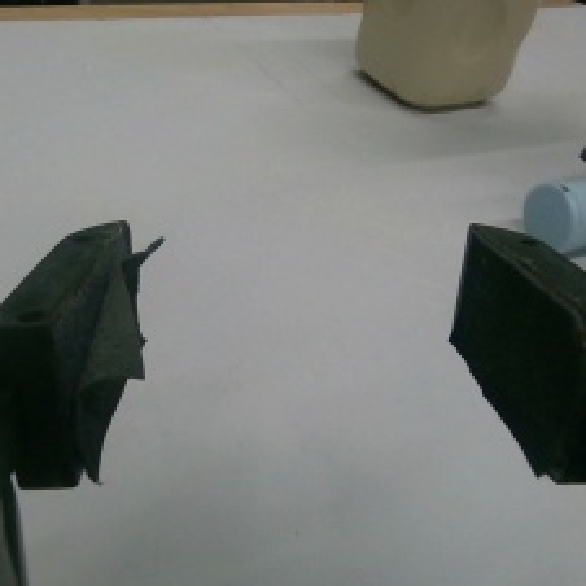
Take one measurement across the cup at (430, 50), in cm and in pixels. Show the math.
Actual size: about 9.5 cm
Edge pixels: (356, 50), (517, 50)
Apparent size = 517 - 356 = 161 px
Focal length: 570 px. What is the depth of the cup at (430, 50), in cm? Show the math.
Depth = focal length * actual size / apparent size = 570 * 9.5 / 161 = 33.6 cm
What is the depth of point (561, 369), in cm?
8.1
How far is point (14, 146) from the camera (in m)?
0.262
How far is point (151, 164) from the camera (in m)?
0.265
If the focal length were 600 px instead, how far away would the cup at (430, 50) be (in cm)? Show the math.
Depth = focal length * actual size / apparent size = 600 * 9.5 / 161 = 35.4 cm
